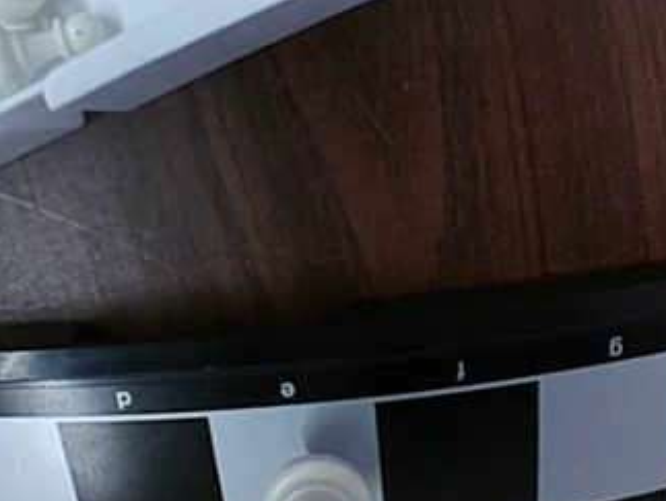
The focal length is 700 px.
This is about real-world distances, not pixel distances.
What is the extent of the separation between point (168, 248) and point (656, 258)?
0.340 ft

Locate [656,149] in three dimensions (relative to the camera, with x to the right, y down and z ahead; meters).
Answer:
(0.068, -0.020, 0.136)

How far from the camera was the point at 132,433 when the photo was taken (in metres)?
0.131

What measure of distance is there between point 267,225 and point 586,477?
0.275 ft

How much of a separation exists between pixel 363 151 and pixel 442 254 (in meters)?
0.026

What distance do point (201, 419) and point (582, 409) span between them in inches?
2.91

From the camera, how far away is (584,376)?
129 mm

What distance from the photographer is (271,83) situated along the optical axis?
133 millimetres

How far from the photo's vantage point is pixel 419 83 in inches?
5.24

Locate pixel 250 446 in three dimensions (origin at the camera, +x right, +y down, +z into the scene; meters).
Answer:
(-0.016, 0.038, 0.131)

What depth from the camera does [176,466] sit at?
0.433 feet

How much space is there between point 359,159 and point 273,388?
47 mm

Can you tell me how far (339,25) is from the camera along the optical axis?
5.15 inches

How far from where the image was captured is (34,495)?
0.134 m

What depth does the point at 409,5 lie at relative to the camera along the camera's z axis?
0.130 metres

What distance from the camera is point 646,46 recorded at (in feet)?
0.432

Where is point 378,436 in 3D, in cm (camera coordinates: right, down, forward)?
(0.9, 3.5, 13.1)

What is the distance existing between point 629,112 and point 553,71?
0.062 feet
